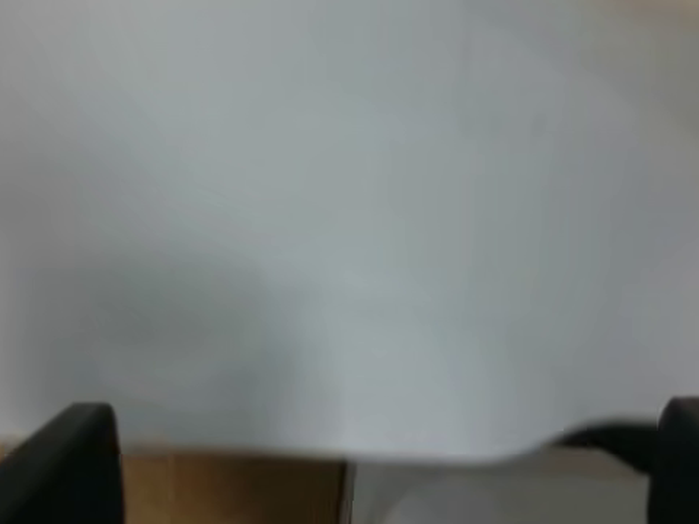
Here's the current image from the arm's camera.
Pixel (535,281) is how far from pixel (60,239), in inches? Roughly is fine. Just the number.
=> 7
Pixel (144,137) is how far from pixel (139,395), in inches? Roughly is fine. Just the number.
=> 4
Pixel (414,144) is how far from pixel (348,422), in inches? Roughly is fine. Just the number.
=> 5
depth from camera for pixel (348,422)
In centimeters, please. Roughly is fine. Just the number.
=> 37
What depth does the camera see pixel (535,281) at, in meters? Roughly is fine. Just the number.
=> 0.34
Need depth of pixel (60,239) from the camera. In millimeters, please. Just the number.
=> 336
